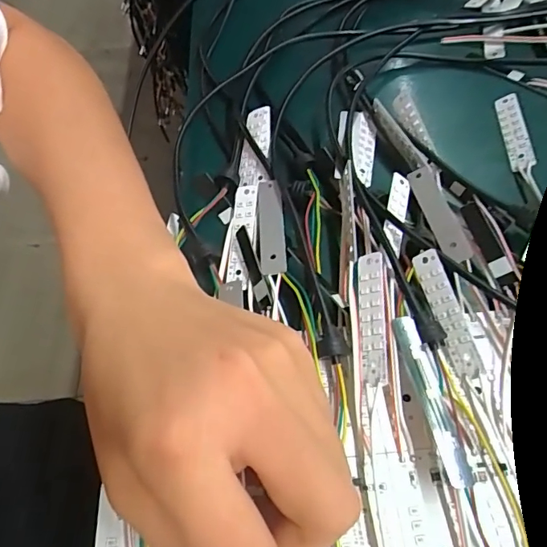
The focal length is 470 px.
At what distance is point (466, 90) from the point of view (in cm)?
30.5

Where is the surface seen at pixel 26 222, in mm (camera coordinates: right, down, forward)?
(-601, -123, 1154)

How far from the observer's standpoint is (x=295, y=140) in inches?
11.01

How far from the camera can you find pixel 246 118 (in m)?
0.283

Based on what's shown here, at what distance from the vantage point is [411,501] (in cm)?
18.0

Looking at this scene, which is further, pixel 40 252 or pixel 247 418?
pixel 40 252

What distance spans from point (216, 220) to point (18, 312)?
1.066m

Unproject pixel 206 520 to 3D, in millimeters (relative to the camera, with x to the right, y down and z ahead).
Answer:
(-17, 63, 120)

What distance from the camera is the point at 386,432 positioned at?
0.192m

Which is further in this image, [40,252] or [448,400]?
[40,252]

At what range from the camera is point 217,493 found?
12.1cm

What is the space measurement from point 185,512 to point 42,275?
117.5 cm

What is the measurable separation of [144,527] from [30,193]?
1.129m

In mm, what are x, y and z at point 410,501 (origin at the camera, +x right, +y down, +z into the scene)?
(53, 87, 180)

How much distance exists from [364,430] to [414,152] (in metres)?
0.155

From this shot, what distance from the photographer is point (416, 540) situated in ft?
0.567

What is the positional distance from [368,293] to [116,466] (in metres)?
0.122

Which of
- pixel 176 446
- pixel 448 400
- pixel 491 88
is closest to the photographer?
pixel 176 446

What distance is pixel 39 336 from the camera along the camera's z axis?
44.95 inches

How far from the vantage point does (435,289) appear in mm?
214

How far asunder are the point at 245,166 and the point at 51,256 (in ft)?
3.384

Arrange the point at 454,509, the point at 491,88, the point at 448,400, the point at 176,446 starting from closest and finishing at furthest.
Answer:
the point at 176,446
the point at 454,509
the point at 448,400
the point at 491,88
